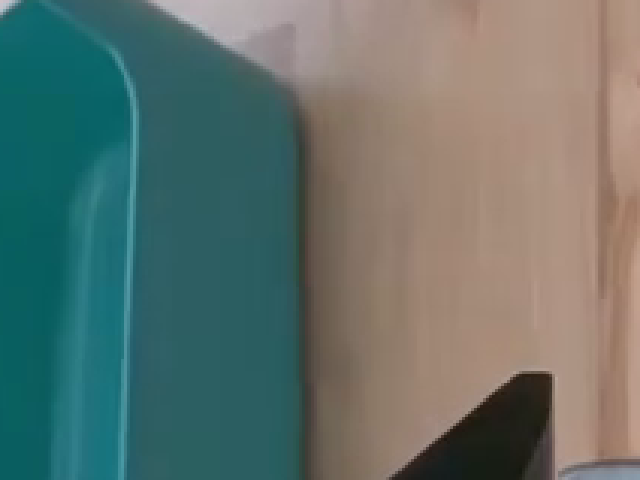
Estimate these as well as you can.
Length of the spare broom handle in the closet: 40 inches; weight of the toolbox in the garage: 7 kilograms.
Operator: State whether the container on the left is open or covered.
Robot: The container on the left is open.
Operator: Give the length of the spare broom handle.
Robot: The spare broom handle is 40 inches long.
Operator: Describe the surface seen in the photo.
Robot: A light wooden surface
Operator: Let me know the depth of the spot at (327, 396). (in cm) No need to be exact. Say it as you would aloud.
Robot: Thirty-four centimetres
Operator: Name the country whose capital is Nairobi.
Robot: Nairobi is the capital of Kenya.
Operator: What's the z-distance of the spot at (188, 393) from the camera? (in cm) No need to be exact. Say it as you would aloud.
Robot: Thirty centimetres
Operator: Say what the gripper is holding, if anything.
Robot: Nothing that can be seen
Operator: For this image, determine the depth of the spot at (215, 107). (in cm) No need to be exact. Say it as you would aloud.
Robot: Thirty-four centimetres
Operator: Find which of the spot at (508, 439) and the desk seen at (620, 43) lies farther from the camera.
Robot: The desk seen at (620, 43)
